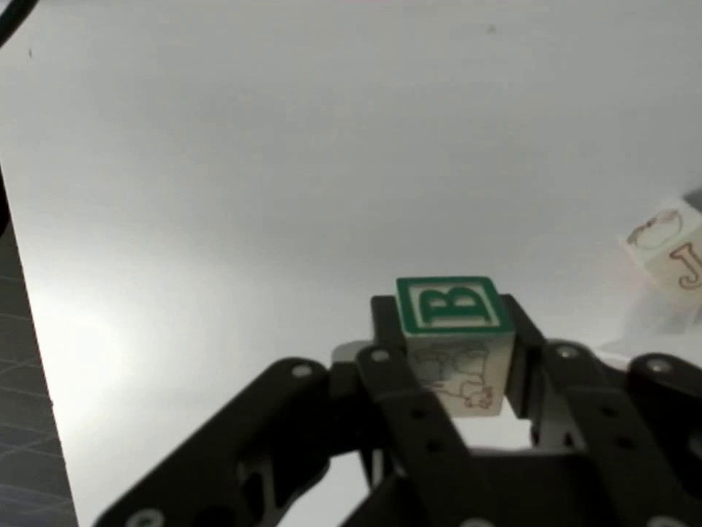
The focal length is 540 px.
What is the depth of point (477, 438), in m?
0.315
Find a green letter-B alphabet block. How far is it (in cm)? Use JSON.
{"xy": [455, 343], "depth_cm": 14.2}
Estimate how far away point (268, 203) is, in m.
0.272
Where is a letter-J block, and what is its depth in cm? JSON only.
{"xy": [688, 253], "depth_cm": 21.4}
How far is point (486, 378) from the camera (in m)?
0.148
